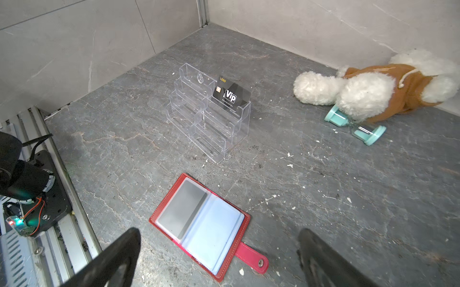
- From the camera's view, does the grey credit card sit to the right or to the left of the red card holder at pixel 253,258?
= left
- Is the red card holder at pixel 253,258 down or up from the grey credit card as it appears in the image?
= down
